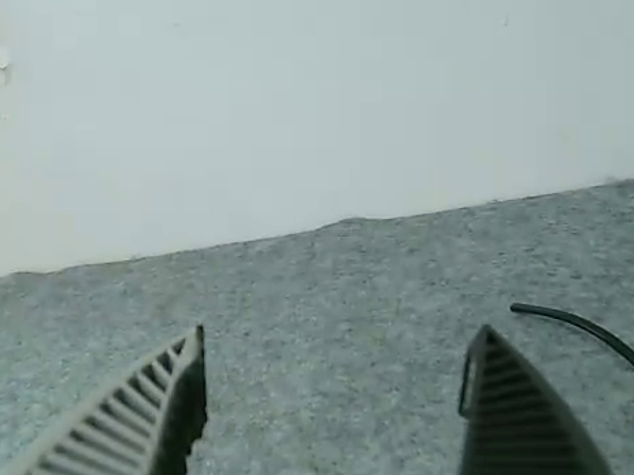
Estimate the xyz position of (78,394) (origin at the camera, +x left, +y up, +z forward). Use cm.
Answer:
(15.0, -9.9, 37.9)

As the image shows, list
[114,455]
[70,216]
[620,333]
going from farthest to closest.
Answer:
[70,216] > [620,333] > [114,455]

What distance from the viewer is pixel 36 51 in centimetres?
45.6

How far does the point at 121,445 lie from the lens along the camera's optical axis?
8.9 cm

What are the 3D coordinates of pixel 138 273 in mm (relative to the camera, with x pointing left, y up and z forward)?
(147, -29, 500)

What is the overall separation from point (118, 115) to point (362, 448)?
1.026 ft

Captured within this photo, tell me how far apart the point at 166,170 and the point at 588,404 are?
1.101 ft

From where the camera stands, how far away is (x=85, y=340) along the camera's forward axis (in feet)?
1.42

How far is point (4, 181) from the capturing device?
517 mm

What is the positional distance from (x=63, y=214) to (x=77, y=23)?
16.5 centimetres

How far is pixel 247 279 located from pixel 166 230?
0.336 feet

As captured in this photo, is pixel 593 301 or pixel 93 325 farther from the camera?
pixel 93 325

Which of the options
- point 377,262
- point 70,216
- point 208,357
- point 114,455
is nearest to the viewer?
point 114,455

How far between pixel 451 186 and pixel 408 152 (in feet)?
0.13

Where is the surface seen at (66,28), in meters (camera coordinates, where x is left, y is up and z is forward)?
(0.184, 0.154, 0.443)

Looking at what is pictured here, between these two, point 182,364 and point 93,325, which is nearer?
point 182,364

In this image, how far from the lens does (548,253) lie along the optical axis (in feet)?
1.33

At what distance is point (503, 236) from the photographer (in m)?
0.44

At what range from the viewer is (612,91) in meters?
0.41

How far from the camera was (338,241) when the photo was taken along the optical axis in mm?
474

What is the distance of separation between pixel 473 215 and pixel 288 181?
0.14 m

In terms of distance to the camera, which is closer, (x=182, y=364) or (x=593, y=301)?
(x=182, y=364)

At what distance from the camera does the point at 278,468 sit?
0.979ft
